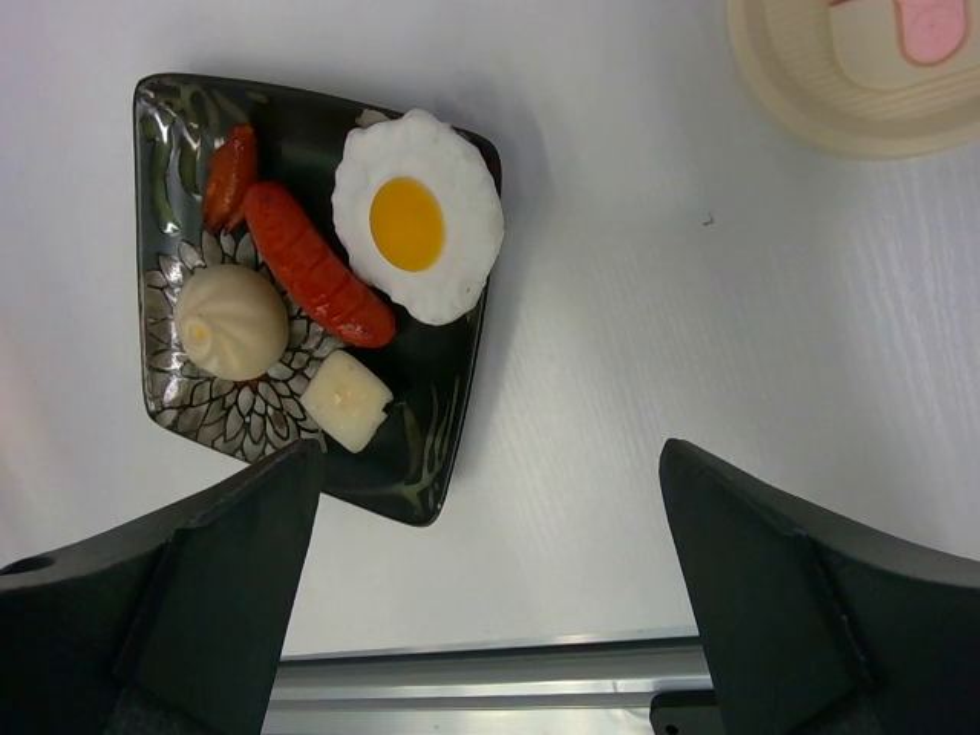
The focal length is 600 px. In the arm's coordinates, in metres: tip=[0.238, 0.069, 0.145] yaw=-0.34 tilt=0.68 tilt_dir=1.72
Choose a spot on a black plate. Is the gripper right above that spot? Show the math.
Black plate: pixel (186, 114)
Going straight down, the gripper lands at: (598, 340)
Gap right in the picture ≈ -0.194 m
Gap up in the picture ≈ 0.102 m
Picture right, in the arm's axes = (cos(yaw), sin(yaw)) = (cos(-0.34), sin(-0.34)) = (0.943, -0.333)
Picture up, in the arm's axes = (-sin(yaw), cos(yaw)) = (0.333, 0.943)
Move = gap right × picture right + gap up × picture up = -0.194 × (0.943, -0.333) + 0.102 × (0.333, 0.943) = (-0.149, 0.161) m
Target = tip + move = (0.238, 0.069) + (-0.149, 0.161) = (0.089, 0.230) m
Length of the move = √((-0.149)² + 0.161²) = 0.219 m
Lined up (within 0.02 m)? 0.219 ≥ 0.02, so no
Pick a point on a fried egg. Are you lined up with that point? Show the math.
Fried egg: pixel (417, 202)
Going straight down, the gripper lands at: (598, 340)
Gap right in the picture ≈ -0.072 m
Gap up in the picture ≈ 0.060 m
Picture right, in the arm's axes = (cos(yaw), sin(yaw)) = (cos(-0.34), sin(-0.34)) = (0.943, -0.333)
Picture up, in the arm's axes = (-sin(yaw), cos(yaw)) = (0.333, 0.943)
Move = gap right × picture right + gap up × picture up = -0.072 × (0.943, -0.333) + 0.060 × (0.333, 0.943) = (-0.048, 0.081) m
Target = tip + move = (0.238, 0.069) + (-0.048, 0.081) = (0.190, 0.150) m
Length of the move = √((-0.048)² + 0.081²) = 0.094 m
Lined up (within 0.02 m)? 0.094 ≥ 0.02, so no
